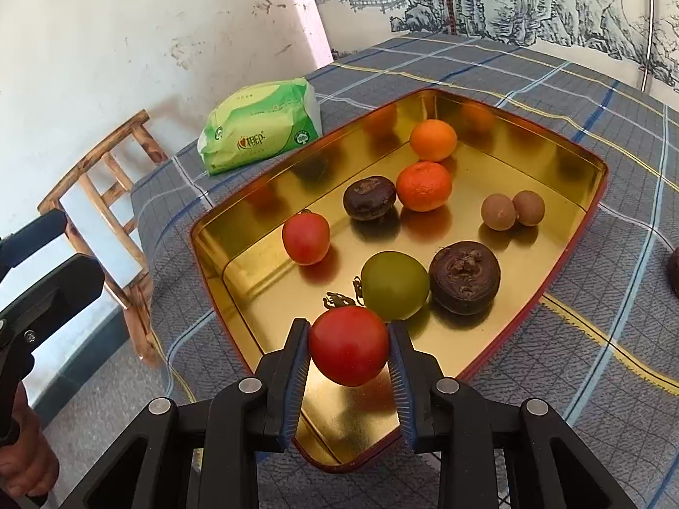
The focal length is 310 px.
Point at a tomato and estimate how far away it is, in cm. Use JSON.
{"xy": [349, 346], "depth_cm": 10.5}
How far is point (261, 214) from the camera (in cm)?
22.1
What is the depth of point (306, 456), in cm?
8.9
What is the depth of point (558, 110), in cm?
26.7
